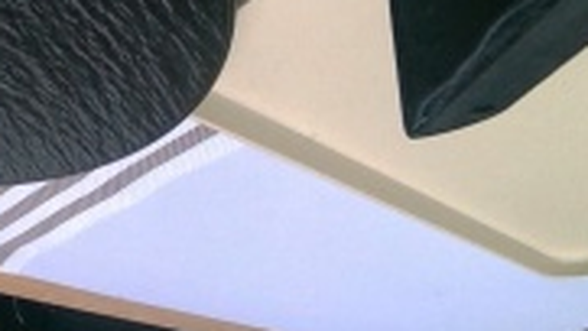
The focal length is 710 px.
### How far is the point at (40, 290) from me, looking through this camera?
About 20.3 inches.

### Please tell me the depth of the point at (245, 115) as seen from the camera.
About 11.7 inches.

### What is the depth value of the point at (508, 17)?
About 2.9 inches.

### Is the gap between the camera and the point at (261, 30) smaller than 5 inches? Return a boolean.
False

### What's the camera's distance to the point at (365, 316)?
About 23.9 inches.

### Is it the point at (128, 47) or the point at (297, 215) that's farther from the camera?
The point at (297, 215).

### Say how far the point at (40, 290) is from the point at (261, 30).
About 13.8 inches.

